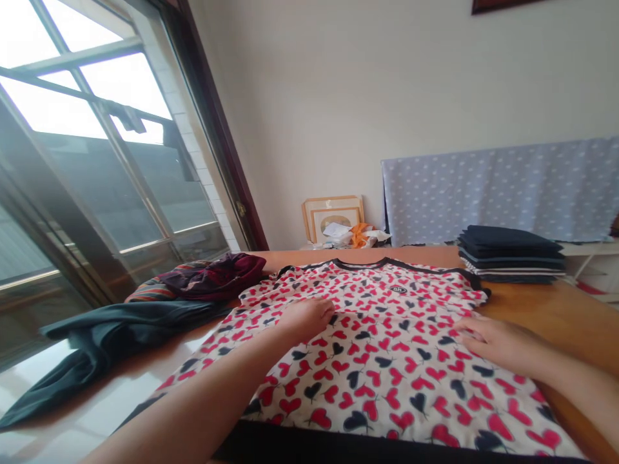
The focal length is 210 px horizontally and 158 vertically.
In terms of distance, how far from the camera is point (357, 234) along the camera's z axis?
54.79 inches

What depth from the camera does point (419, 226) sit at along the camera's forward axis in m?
1.292

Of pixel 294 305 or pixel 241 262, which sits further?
pixel 241 262

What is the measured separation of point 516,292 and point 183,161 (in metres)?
2.976

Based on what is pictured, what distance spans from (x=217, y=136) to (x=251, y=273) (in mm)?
1179

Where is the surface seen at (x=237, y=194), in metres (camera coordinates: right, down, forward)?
(-0.469, -0.331, 1.481)

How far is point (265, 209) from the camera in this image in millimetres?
1745

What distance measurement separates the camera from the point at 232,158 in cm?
142.2

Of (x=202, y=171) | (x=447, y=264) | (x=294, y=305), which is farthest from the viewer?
(x=202, y=171)

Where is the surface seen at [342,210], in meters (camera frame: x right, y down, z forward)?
(0.264, -0.216, 1.563)

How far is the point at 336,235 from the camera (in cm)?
150.7

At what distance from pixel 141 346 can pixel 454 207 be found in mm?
1553

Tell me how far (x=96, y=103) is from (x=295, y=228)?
6.342 feet

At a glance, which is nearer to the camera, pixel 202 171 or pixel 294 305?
pixel 294 305

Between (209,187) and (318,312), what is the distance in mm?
1501

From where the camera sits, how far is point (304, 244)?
1.788 meters

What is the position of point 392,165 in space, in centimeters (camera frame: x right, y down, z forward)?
(49.0, -51.4, 116.2)

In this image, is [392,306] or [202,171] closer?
[392,306]

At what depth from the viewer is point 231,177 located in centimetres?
145.0

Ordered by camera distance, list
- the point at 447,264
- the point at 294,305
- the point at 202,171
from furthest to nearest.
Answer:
the point at 202,171 → the point at 447,264 → the point at 294,305

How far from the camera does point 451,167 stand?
1098mm

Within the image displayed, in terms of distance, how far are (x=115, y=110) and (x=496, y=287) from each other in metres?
2.816

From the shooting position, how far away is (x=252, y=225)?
5.329 ft
